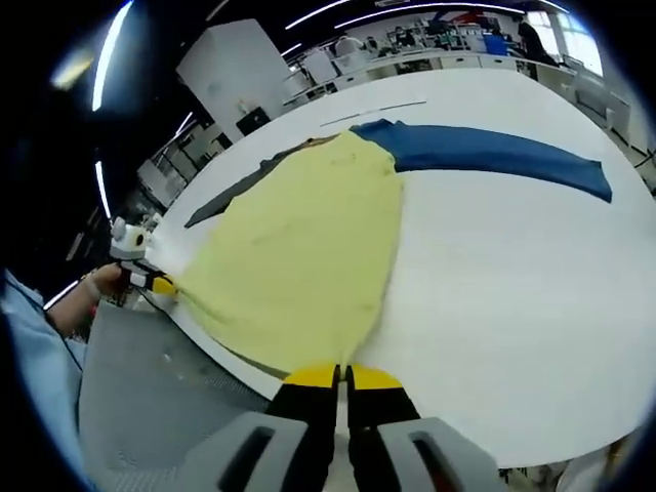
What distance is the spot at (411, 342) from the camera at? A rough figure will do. 13 cm
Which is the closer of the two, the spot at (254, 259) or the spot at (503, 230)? the spot at (503, 230)
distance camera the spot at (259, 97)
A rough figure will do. 211 cm
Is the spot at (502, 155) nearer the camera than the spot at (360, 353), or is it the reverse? the spot at (360, 353)
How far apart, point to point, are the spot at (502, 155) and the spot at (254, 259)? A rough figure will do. 32 cm
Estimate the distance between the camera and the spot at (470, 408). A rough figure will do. 9 cm
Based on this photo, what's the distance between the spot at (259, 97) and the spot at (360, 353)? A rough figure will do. 318 cm
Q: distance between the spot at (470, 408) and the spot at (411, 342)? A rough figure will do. 6 cm
